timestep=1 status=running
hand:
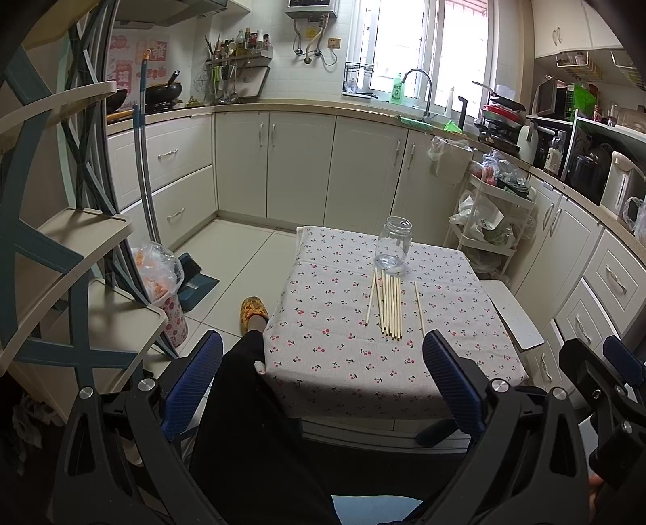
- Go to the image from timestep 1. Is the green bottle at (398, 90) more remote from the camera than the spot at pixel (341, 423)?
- Yes
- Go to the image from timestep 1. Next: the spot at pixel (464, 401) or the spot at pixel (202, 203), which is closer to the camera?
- The spot at pixel (464, 401)
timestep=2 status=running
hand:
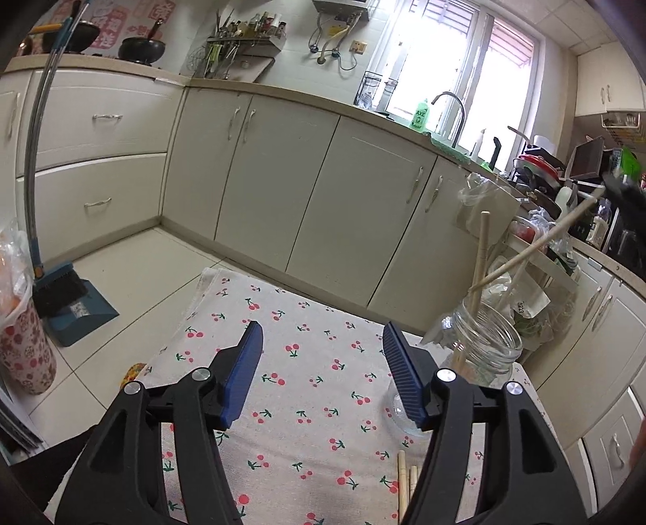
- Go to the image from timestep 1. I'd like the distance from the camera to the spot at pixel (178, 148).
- 1038 millimeters
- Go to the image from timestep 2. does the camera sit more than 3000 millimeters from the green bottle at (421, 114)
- No
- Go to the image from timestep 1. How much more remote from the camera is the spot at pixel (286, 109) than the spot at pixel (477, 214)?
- 157 millimeters
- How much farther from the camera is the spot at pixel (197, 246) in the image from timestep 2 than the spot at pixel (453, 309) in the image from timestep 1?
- 593 millimeters
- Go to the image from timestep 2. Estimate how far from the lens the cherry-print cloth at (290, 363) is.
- 209 millimeters
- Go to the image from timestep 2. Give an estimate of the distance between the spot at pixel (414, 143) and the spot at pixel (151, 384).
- 914 millimeters
